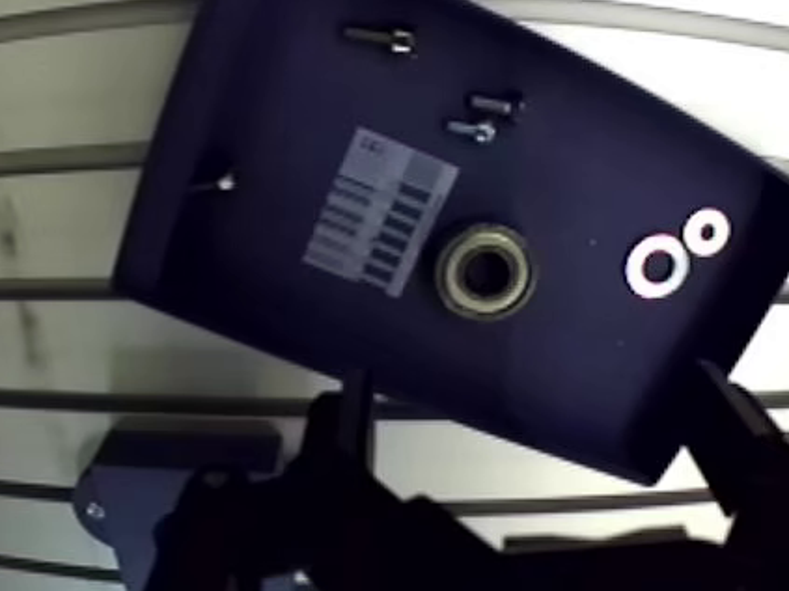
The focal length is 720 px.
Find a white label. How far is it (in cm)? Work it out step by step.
Position in the image: (373, 213)
Endpoints: (351, 281), (409, 145)
Apparent size = √((409 - 351)² + (281 - 145)²) = 148 px
True size ≈ 5.0 cm
Distance from the camera = focal length · true size / apparent size = 720 · 5.0 / 148 = 24.3 cm
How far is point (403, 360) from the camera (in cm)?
25.8
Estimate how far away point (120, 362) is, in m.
0.26
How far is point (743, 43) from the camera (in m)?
0.22
